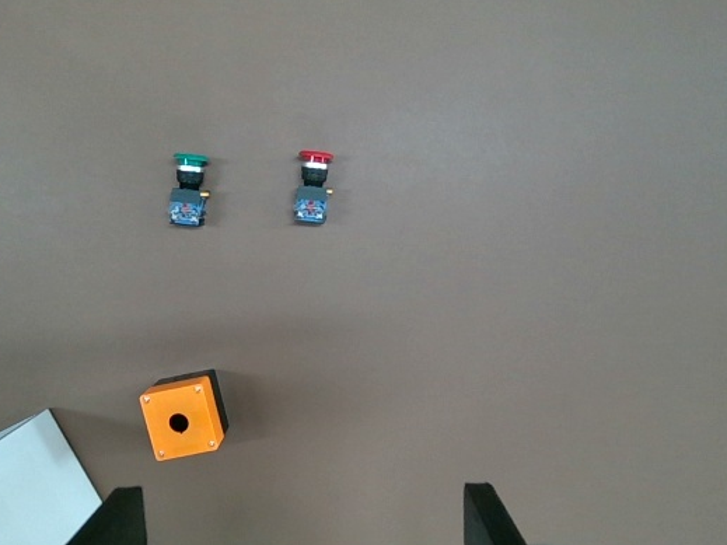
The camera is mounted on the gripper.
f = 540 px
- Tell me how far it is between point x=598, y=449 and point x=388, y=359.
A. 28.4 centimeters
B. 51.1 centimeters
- A
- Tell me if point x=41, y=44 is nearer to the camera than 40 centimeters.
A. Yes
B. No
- B
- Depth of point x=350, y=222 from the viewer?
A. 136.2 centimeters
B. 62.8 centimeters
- B
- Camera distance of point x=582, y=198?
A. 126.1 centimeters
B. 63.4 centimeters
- B
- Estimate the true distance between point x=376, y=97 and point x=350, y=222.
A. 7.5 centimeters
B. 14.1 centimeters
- B
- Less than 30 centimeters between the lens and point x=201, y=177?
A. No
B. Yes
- A
